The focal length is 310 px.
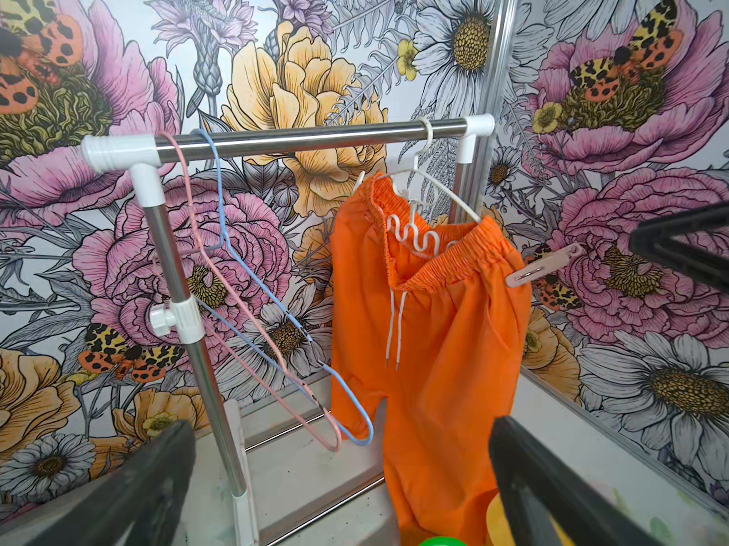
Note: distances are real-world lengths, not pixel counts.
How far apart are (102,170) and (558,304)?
2.900 feet

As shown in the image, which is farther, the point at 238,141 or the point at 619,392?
the point at 619,392

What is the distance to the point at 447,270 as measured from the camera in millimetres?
389

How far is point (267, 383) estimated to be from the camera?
723 millimetres

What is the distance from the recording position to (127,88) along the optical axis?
387 millimetres

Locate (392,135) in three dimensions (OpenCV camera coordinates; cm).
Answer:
(3.2, -15.2, 36.0)

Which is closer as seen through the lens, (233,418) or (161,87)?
(161,87)

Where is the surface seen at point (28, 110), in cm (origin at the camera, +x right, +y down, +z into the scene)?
(-40.8, -18.5, 34.1)

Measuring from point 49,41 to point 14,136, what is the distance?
0.115 m

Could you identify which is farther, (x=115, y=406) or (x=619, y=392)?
(x=619, y=392)

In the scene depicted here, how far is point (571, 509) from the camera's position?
2.70 inches

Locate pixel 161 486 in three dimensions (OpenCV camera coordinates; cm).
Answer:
(-5.3, 5.2, 7.8)

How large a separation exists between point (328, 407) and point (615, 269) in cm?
66.6

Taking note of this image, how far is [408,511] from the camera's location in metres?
0.497

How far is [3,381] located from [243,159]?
47.5cm

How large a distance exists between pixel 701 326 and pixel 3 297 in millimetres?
1106

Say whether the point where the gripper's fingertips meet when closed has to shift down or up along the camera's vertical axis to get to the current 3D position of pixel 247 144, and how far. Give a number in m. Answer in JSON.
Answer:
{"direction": "up", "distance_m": 0.165}

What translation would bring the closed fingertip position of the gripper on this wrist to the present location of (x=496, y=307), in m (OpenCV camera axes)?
(0.145, -0.014, 0.241)

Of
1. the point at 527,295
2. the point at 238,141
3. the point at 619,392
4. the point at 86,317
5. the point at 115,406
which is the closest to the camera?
the point at 238,141

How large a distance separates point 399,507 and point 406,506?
0.041ft

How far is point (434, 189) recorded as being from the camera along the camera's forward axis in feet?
2.626

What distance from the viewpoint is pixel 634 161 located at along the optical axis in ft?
1.930

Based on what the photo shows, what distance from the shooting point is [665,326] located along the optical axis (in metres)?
0.621

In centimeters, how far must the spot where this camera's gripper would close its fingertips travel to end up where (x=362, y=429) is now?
59.2

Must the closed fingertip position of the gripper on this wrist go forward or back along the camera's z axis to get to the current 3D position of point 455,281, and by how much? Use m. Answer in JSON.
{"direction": "forward", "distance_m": 0.295}

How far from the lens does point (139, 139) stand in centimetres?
24.4

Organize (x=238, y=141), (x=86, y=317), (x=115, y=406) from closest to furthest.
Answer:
(x=238, y=141) → (x=86, y=317) → (x=115, y=406)
